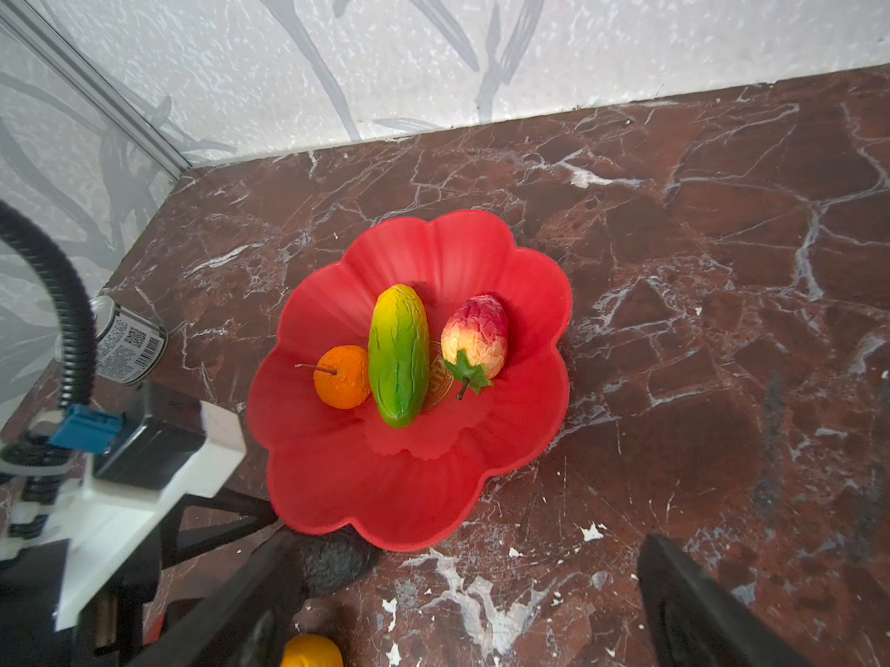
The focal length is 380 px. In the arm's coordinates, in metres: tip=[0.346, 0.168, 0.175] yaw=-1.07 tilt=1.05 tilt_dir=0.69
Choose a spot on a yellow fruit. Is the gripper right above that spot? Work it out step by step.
Yellow fruit: at (343, 390)
Where the gripper would land: (547, 568)
Error right in the picture ≈ -0.145 m
Error up in the picture ≈ 0.117 m
Picture right, in the arm's axes = (cos(yaw), sin(yaw)) = (cos(-1.07), sin(-1.07)) = (0.480, -0.877)
Picture up, in the arm's axes = (-sin(yaw), cos(yaw)) = (0.877, 0.480)
Move = error right * picture right + error up * picture up = -0.145 * (0.480, -0.877) + 0.117 * (0.877, 0.480) = (0.033, 0.183) m
Goal = tip + move = (0.346, 0.168) + (0.033, 0.183) = (0.379, 0.351) m
Distance to move = sqrt(0.033^2 + 0.183^2) = 0.186 m
Lined up (within 0.02 m)? 0.186 >= 0.02, so no
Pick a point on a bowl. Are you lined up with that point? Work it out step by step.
Bowl: at (399, 482)
Where the gripper would land: (547, 568)
Error right in the picture ≈ -0.097 m
Error up in the picture ≈ 0.051 m
Picture right, in the arm's axes = (cos(yaw), sin(yaw)) = (cos(-1.07), sin(-1.07)) = (0.480, -0.877)
Picture up, in the arm's axes = (-sin(yaw), cos(yaw)) = (0.877, 0.480)
Move = error right * picture right + error up * picture up = -0.097 * (0.480, -0.877) + 0.051 * (0.877, 0.480) = (-0.002, 0.110) m
Goal = tip + move = (0.346, 0.168) + (-0.002, 0.110) = (0.344, 0.278) m
Distance to move = sqrt((-0.002)^2 + 0.110^2) = 0.110 m
Lined up (within 0.02 m)? 0.110 >= 0.02, so no
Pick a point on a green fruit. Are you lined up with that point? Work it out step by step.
Green fruit: at (399, 341)
Where the gripper would land: (547, 568)
Error right in the picture ≈ -0.088 m
Error up in the picture ≈ 0.139 m
Picture right, in the arm's axes = (cos(yaw), sin(yaw)) = (cos(-1.07), sin(-1.07)) = (0.480, -0.877)
Picture up, in the arm's axes = (-sin(yaw), cos(yaw)) = (0.877, 0.480)
Move = error right * picture right + error up * picture up = -0.088 * (0.480, -0.877) + 0.139 * (0.877, 0.480) = (0.080, 0.144) m
Goal = tip + move = (0.346, 0.168) + (0.080, 0.144) = (0.426, 0.312) m
Distance to move = sqrt(0.080^2 + 0.144^2) = 0.165 m
Lined up (within 0.02 m)? 0.165 >= 0.02, so no
